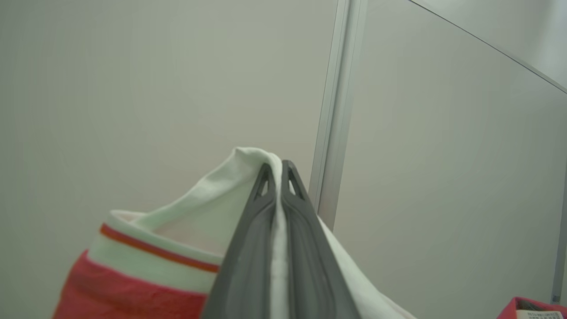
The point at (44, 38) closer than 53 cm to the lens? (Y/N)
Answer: Y
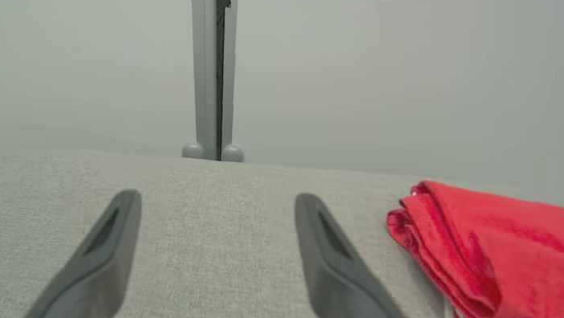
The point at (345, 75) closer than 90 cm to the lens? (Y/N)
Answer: Y
